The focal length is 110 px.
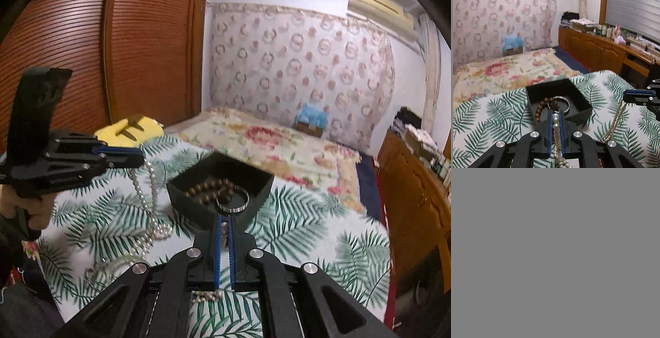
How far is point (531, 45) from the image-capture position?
2.047m

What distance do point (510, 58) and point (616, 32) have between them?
1512mm

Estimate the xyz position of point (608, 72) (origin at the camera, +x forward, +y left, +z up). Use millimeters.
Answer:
(481, -244, 56)

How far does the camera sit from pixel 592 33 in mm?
1578

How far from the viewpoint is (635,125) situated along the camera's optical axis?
24.6 centimetres

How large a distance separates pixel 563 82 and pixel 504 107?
7.28 inches

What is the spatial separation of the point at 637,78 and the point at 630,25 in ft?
2.782

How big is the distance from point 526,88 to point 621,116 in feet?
0.938

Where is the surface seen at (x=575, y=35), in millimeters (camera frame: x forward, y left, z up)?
(1804, -336, 852)

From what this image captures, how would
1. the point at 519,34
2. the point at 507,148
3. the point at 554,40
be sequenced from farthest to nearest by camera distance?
1. the point at 554,40
2. the point at 519,34
3. the point at 507,148

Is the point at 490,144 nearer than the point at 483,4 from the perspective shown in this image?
Yes

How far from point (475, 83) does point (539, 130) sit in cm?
100.8

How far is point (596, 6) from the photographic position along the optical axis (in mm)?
1601

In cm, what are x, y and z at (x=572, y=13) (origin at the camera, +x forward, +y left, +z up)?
(186.3, -30.9, 141.2)

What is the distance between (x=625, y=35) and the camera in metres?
1.323

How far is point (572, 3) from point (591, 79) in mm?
2274

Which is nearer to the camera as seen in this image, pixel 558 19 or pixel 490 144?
pixel 490 144

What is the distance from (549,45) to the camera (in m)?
2.204

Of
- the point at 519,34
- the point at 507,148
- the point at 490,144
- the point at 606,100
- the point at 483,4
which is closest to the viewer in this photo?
the point at 507,148

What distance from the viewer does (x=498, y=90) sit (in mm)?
749

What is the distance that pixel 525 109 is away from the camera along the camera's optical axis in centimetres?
29.1

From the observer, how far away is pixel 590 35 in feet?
5.019

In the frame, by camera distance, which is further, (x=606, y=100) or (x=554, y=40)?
(x=554, y=40)
